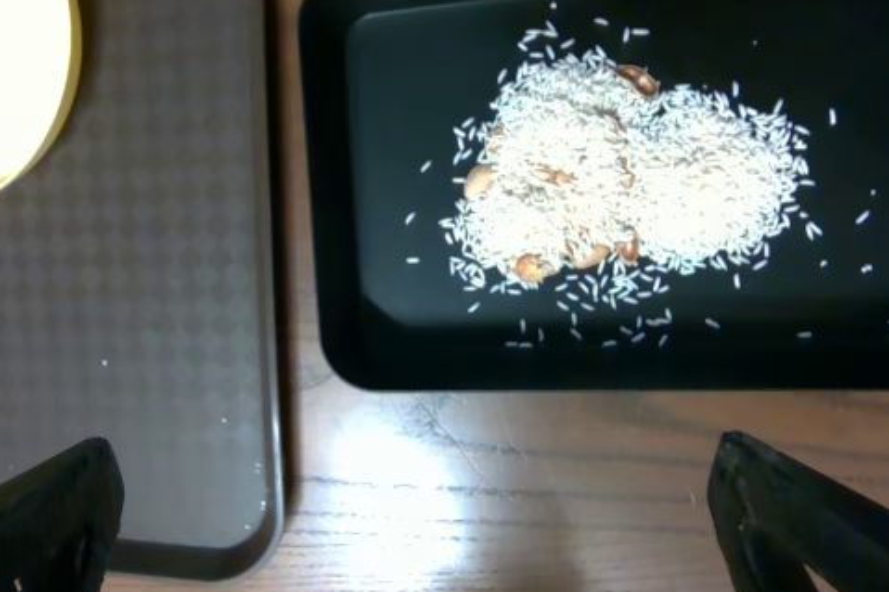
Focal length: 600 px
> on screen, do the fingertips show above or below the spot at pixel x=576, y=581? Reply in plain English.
The fingertips appear above the spot at pixel x=576, y=581 in the camera image.
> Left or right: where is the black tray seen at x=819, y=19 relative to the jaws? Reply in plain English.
The side of the gripper that the black tray seen at x=819, y=19 is on is the right.
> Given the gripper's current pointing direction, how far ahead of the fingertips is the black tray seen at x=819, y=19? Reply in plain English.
The remaining forward travel before the fingers are even with the black tray seen at x=819, y=19 is 8.1 inches.
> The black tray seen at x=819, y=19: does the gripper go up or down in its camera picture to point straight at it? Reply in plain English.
In this camera frame, the fingers aim at the black tray seen at x=819, y=19 once they move up.
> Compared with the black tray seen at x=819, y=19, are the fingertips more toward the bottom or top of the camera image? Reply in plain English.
The fingertips are nearer the bottom of the camera image than the black tray seen at x=819, y=19.
